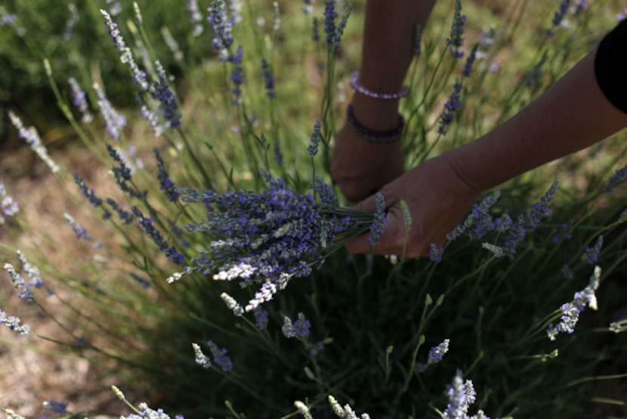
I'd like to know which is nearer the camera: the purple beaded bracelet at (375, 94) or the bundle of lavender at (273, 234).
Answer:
bundle of lavender
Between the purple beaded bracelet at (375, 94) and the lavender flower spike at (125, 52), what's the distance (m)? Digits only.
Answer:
0.306
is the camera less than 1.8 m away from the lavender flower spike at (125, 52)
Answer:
yes
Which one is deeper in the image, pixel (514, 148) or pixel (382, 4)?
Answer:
pixel (382, 4)
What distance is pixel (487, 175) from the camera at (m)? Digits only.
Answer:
0.752
